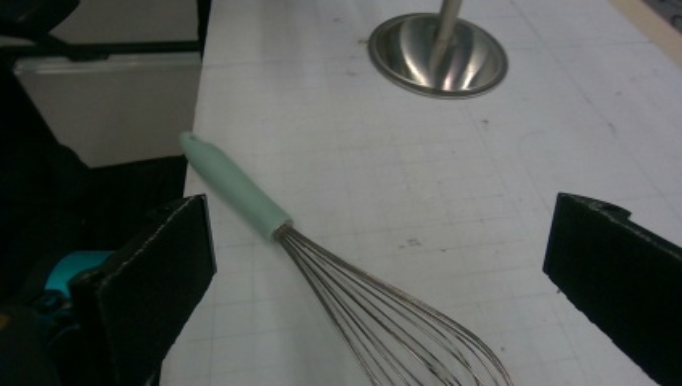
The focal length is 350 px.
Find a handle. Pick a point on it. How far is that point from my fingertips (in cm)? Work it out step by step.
Where the fingertips would meet: pixel (368, 212), depth ≈ 11.2 cm
Handle: pixel (234, 184), depth ≈ 24.4 cm
Forward = object depth - fingertip depth = 24.4 - 11.2 = 13.2 cm
Right of the fingertips ≈ -8.3 cm
Down from the fingertips ≈ -1.2 cm
Total distance = √(forward² + right² + down²) = √(13.2² + (-8.3)² + (-1.2)²) = 15.6 cm
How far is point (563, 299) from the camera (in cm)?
22.5
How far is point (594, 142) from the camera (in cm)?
30.8
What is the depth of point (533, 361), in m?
0.203
